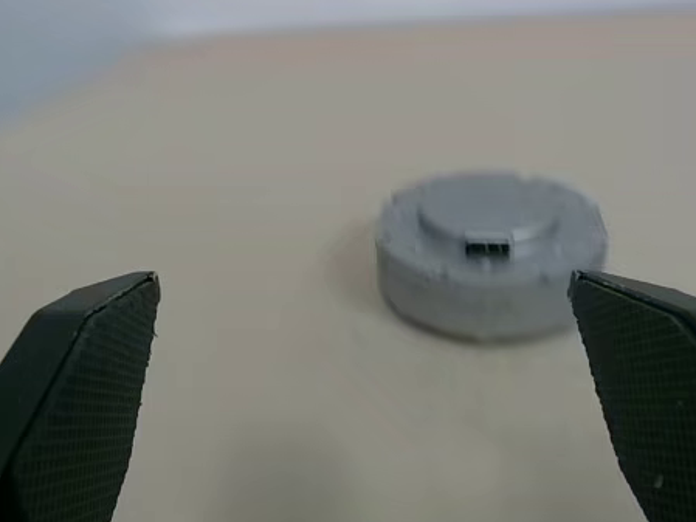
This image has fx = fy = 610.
Q1. how far apart the spot at (318, 254) and the smooth silver lid at (490, 209)
A. 6.0 in
B. 3.0 in
A1. B

Q2. From the camera's point of view, is the spot at (318, 254) or the smooth silver lid at (490, 209) farther away?
A. the smooth silver lid at (490, 209)
B. the spot at (318, 254)
A2. B

Q3. How far away does the motor housing at (490, 288) sit from the point where this was shot?
A. 7.5 in
B. 5.0 in
A3. A

Q4. How far is the spot at (591, 222) from me, looking through this camera?
A. 17.6 in
B. 8.3 in
A4. B

Q5. Which is at a greater distance from the camera, the spot at (645, 332) or the spot at (349, 281)?
A. the spot at (645, 332)
B. the spot at (349, 281)
A5. B

Q6. How far away from the viewer does the spot at (692, 446) sit?
A. 2.9 in
B. 5.2 in
A6. A

Q7. Pick the nearer of the spot at (588, 231) and the spot at (619, 411).
A. the spot at (619, 411)
B. the spot at (588, 231)
A7. A

